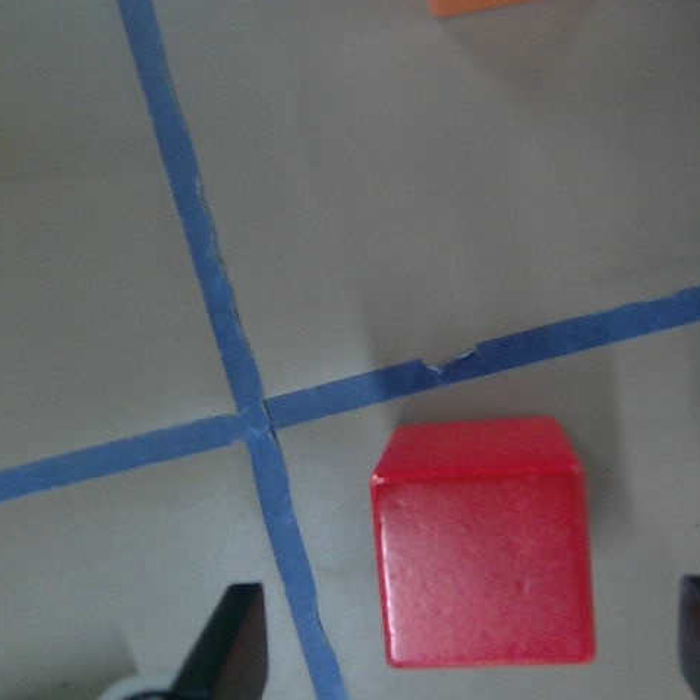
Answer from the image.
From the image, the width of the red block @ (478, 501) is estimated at 49 mm.
